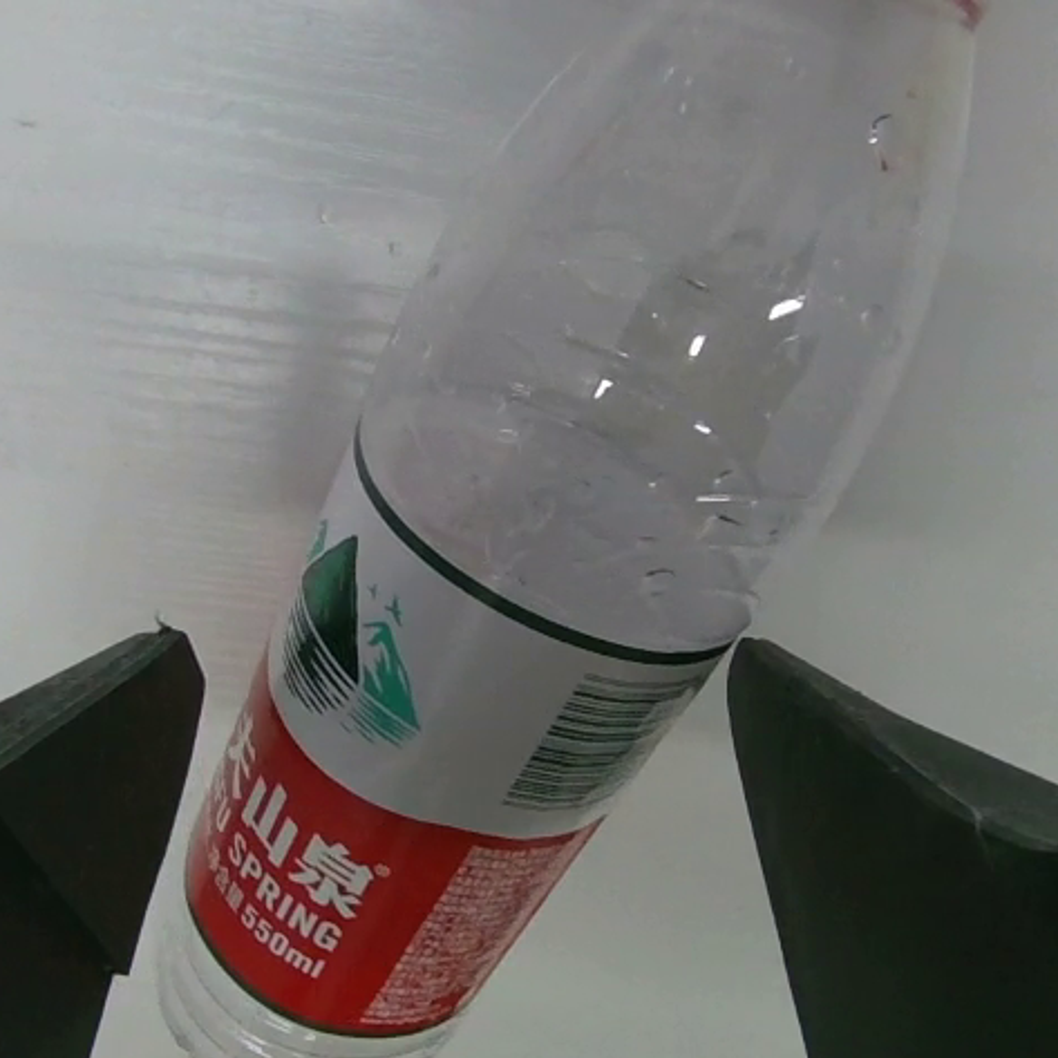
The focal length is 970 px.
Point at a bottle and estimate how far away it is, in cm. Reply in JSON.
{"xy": [638, 379], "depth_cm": 12.1}
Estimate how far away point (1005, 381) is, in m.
0.159
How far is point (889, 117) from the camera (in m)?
0.136
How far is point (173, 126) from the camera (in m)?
0.146
